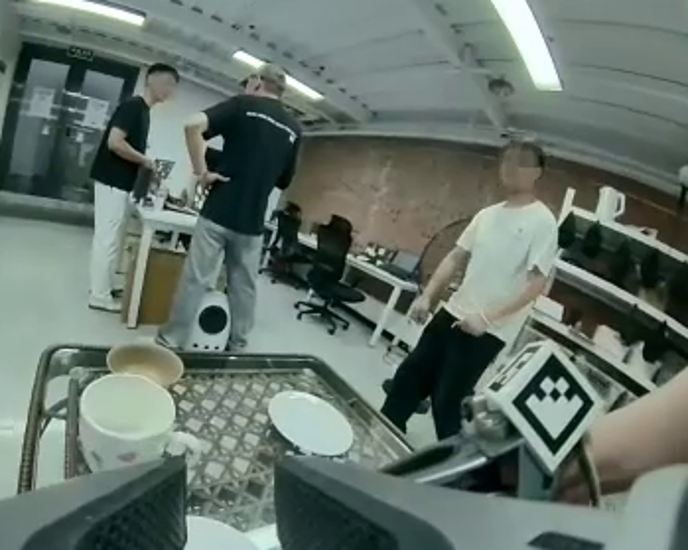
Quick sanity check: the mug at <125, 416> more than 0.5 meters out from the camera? No.
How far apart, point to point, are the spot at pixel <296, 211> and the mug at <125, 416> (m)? 4.28
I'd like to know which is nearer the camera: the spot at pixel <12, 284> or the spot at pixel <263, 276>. spot at pixel <12, 284>
